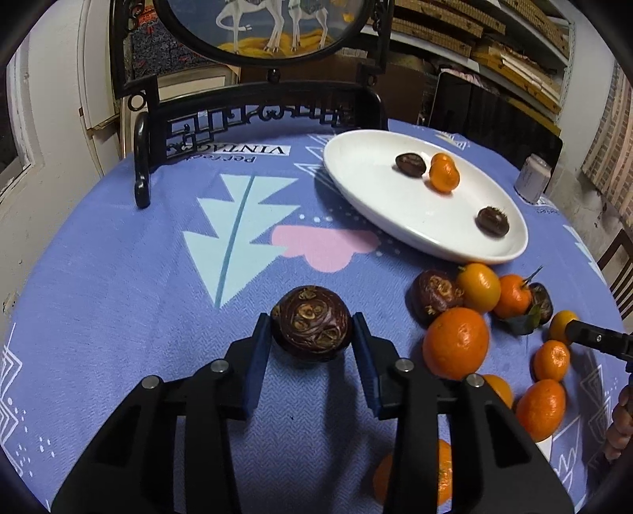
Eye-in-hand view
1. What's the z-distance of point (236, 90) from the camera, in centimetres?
24.4 cm
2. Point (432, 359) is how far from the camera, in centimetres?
11.3 cm
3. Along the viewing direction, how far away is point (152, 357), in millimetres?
118 mm
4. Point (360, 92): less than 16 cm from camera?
No
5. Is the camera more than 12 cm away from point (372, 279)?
Yes
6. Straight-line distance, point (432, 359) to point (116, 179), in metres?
0.402 m
